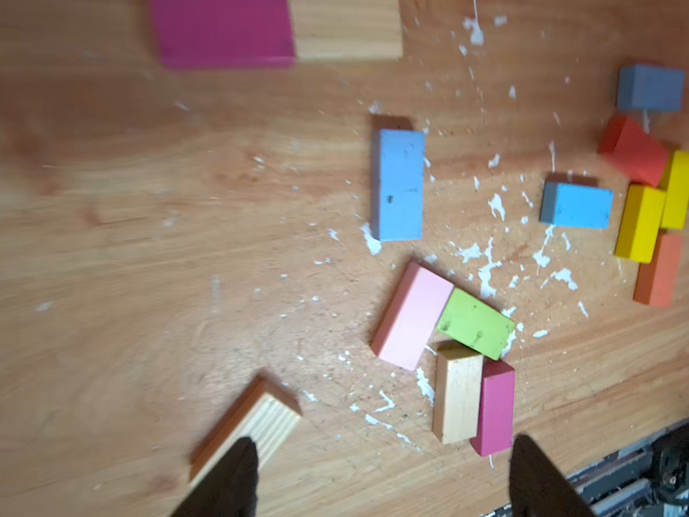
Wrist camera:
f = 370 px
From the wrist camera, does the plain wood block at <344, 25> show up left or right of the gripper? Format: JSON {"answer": "left"}
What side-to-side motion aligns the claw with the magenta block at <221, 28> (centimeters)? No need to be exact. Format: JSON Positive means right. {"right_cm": -7}
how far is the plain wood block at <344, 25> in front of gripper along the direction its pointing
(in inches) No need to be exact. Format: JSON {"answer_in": 6}
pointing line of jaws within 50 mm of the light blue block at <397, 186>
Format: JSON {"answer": true}
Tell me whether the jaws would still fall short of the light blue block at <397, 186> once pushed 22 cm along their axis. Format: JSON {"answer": false}
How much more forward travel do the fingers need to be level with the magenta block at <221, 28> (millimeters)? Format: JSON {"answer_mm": 134}
